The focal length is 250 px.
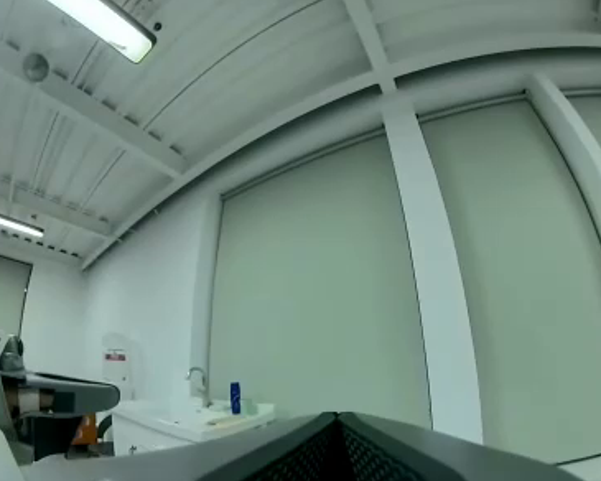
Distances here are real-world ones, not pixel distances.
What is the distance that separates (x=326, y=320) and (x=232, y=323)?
0.709 meters

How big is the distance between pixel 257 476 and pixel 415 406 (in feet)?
3.750

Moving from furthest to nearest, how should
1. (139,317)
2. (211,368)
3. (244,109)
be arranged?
(139,317) > (244,109) > (211,368)

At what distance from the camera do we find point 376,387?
978 millimetres

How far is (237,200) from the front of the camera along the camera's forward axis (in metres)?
2.183

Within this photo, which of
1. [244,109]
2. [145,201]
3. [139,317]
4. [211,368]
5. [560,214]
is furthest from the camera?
[145,201]

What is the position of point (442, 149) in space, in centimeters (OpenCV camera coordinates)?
(80.4, -57.3, 132.1)

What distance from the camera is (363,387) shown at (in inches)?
39.75

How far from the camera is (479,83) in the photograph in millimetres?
1202

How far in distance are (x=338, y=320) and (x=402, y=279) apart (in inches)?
15.58

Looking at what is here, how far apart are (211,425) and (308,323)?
0.705 meters

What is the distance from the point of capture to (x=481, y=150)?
1183 mm

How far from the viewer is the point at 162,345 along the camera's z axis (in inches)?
71.25

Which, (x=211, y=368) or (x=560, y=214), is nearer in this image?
(x=560, y=214)

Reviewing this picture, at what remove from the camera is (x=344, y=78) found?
162.1 cm

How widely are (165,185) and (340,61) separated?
207.7cm

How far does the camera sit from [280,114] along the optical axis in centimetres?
179.1

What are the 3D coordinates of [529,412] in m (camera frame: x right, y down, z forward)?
(0.895, 0.650, 0.571)

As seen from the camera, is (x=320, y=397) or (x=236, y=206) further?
(x=236, y=206)

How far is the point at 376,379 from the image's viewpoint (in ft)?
3.266

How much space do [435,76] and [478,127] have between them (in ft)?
1.434

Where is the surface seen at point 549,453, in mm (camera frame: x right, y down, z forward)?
(957, 800, 438)

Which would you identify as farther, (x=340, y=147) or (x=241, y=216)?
(x=241, y=216)
